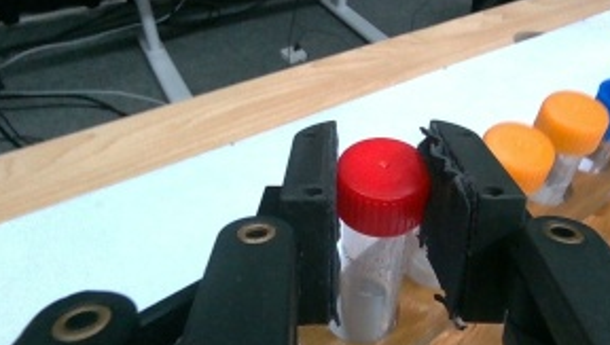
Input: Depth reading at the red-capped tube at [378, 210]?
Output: Its depth is about 3.4 inches.
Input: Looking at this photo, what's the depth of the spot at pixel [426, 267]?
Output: The camera is 5.4 inches from the spot at pixel [426, 267].
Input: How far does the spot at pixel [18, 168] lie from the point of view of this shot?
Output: The depth is 13.5 inches.
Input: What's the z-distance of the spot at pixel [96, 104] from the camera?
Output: That's 56.4 inches.
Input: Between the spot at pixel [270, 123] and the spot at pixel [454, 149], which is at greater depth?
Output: The spot at pixel [270, 123] is more distant.
